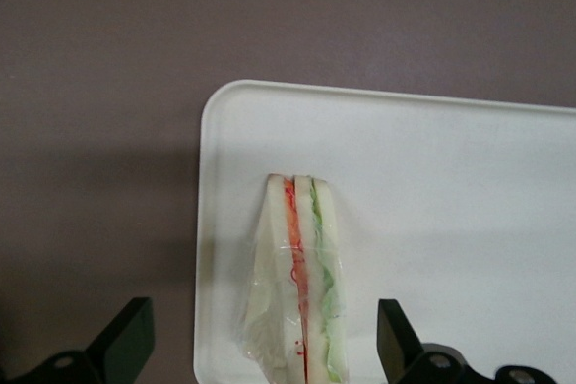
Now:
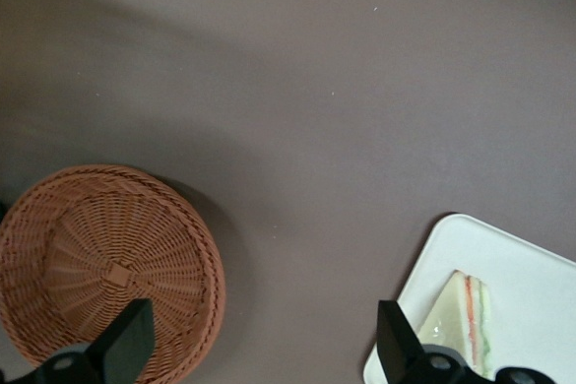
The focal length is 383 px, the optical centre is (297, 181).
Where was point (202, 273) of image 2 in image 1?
out of view
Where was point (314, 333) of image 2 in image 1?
hidden
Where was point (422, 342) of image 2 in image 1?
[265, 300]
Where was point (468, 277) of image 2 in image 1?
[292, 179]
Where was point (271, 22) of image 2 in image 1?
out of view
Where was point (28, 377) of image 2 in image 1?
on the gripper
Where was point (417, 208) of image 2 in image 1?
[172, 97]
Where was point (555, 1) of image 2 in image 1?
out of view
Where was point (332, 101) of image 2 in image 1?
out of view
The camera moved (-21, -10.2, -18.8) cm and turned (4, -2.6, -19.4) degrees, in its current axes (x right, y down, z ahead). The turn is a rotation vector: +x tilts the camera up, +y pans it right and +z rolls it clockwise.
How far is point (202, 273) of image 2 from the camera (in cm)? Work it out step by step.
In image 1: out of view, so can't triangulate
Depth by eye ≈ 48.9 cm
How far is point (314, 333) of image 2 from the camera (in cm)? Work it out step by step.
In image 1: hidden, so can't triangulate
Depth by eye ≈ 50.6 cm
